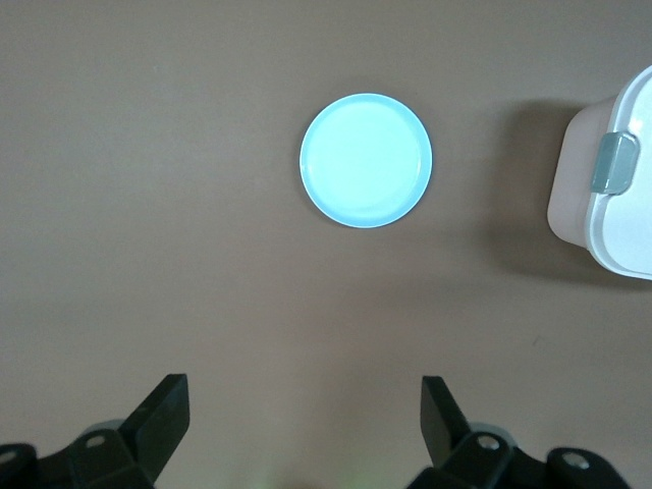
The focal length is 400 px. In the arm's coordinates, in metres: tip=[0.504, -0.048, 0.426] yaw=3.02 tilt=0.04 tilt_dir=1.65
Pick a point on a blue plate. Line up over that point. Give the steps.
Blue plate: at (365, 165)
Spot straight below the gripper: (320, 253)
Offset right in the image ≈ 0.067 m
Offset up in the image ≈ 0.128 m
Image right, in the arm's axes = (cos(yaw), sin(yaw)) = (cos(3.02), sin(3.02)) = (-0.993, 0.121)
Image up, in the arm's axes = (-sin(yaw), cos(yaw)) = (-0.121, -0.993)
Move = offset right × image right + offset up × image up = 0.067 × (-0.993, 0.121) + 0.128 × (-0.121, -0.993) = (-0.082, -0.119) m
Target = tip + move = (0.504, -0.048) + (-0.082, -0.119) = (0.422, -0.167) m
Distance to move = √((-0.082)² + (-0.119)²) = 0.145 m
Lined up to begin with (within 0.02 m)? 0.145 ≥ 0.02, so no
